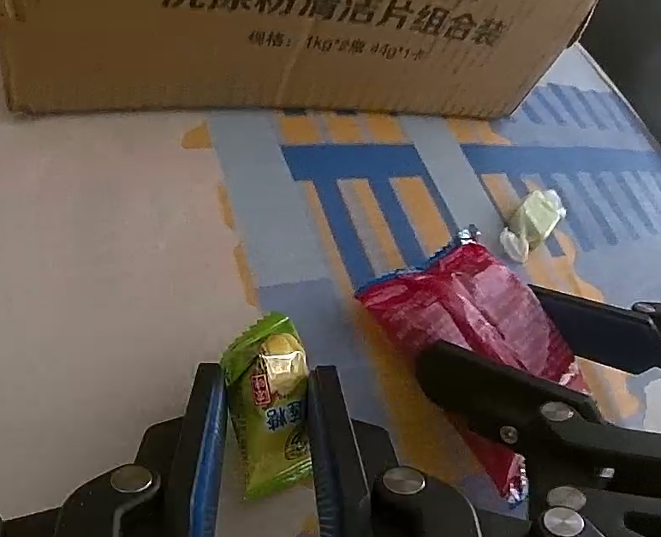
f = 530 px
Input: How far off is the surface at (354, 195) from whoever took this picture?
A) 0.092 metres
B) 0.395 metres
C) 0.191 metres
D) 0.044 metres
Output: C)
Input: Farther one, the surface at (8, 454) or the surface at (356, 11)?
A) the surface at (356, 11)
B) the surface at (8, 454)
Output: A)
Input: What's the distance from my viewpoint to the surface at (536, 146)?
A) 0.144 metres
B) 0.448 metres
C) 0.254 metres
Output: C)
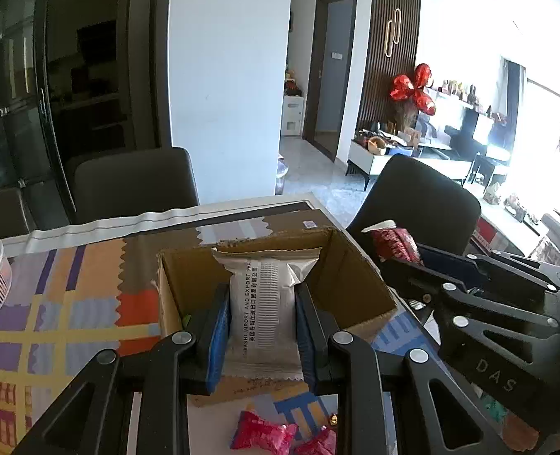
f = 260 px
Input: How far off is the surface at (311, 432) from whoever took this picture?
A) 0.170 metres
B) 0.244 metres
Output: B)
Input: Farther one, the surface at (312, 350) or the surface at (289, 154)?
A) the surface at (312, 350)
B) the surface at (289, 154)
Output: B)
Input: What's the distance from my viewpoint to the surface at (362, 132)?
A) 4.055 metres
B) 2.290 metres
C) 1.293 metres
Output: B)
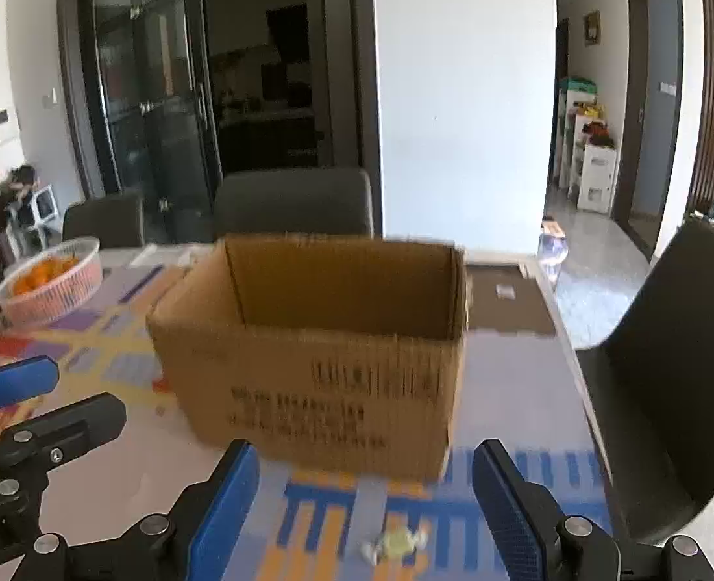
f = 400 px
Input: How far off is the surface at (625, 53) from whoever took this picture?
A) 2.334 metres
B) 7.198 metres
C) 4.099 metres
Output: A)
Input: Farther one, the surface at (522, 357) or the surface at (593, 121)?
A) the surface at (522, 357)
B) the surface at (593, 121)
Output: B)
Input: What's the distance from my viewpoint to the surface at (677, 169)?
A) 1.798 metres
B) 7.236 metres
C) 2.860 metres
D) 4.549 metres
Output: A)
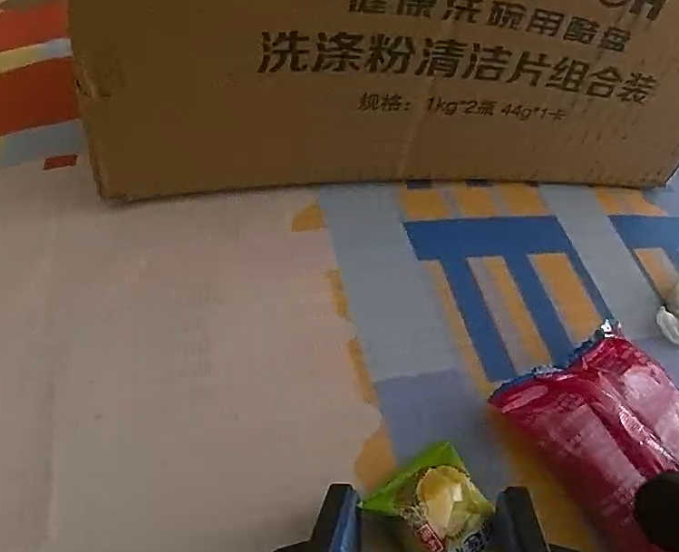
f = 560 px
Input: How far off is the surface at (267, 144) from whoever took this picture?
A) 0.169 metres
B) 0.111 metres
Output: A)
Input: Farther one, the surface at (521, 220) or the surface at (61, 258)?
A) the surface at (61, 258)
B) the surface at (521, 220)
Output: B)
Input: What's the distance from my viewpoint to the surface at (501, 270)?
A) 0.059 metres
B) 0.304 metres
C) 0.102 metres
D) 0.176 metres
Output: D)
